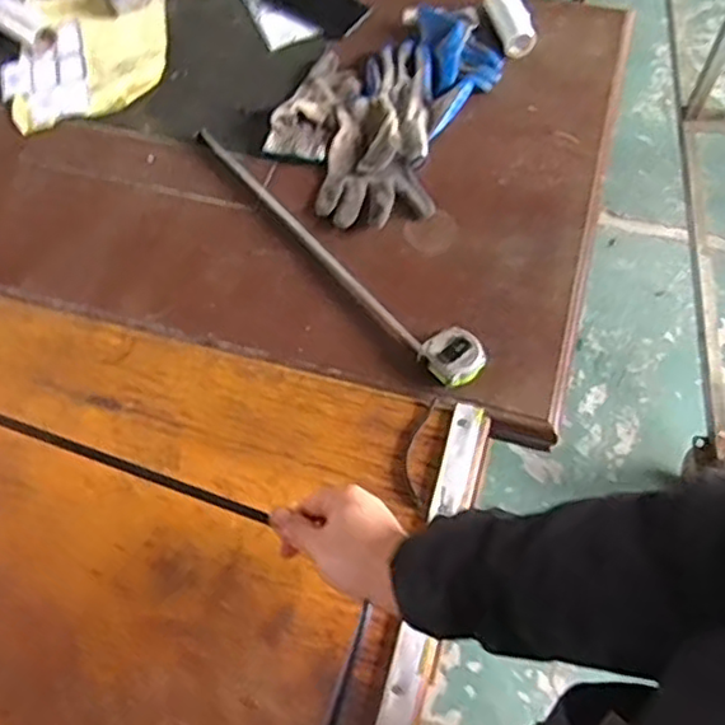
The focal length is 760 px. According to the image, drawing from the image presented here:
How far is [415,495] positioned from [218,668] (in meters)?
0.243

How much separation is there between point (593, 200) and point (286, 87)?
0.438m

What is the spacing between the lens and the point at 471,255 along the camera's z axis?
0.907 metres

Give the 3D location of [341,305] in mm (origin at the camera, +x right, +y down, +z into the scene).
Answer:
(-24, -64, 867)

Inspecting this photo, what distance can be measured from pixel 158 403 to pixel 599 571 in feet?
1.697

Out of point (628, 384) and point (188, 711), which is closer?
point (188, 711)

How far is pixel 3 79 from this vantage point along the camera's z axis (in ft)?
3.509

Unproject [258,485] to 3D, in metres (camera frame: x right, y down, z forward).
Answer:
(-0.105, 0.124, 0.770)

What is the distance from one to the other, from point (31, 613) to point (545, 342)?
1.938 ft

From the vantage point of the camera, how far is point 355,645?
69.7 cm

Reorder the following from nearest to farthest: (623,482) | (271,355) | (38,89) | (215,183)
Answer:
1. (271,355)
2. (215,183)
3. (38,89)
4. (623,482)

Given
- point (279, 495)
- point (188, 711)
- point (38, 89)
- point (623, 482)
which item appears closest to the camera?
point (188, 711)

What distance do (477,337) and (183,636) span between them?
42.6 cm

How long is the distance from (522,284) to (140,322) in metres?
0.437

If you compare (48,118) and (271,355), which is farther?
(48,118)

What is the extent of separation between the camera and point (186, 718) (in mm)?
672

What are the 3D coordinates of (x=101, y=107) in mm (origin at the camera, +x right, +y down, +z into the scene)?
(-354, -345, 1035)

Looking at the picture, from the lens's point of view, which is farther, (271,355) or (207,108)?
(207,108)

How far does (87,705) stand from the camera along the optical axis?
0.673 m

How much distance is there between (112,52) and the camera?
1.111 m

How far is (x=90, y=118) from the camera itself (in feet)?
3.372

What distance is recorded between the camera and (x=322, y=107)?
99.7 centimetres

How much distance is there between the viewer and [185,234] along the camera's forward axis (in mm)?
918
